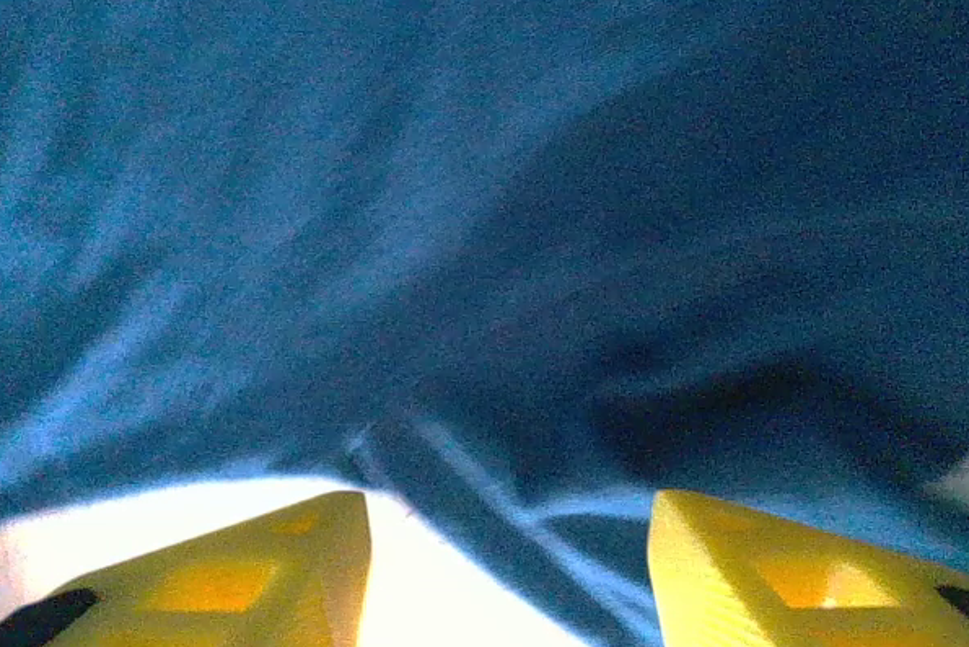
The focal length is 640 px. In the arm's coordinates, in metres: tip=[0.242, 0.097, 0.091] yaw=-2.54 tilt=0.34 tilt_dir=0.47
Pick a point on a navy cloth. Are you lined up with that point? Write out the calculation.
Navy cloth: pixel (520, 212)
Where the gripper would land: (612, 299)
Error right in the picture: about -0.023 m
Error up in the picture: about 0.021 m
Picture right, in the arm's axes = (cos(yaw), sin(yaw)) = (cos(-2.54), sin(-2.54)) = (-0.824, -0.566)
Picture up, in the arm's axes = (-sin(yaw), cos(yaw)) = (0.566, -0.824)
Move = error right * picture right + error up * picture up = -0.023 * (-0.824, -0.566) + 0.021 * (0.566, -0.824) = (0.031, -0.004) m
New position = tip + move = (0.242, 0.097) + (0.031, -0.004) = (0.273, 0.093) m
Length of the move = sqrt(0.031^2 + (-0.004)^2) = 0.031 m
Lined up (within 0.02 m)? 0.031 >= 0.02, so no
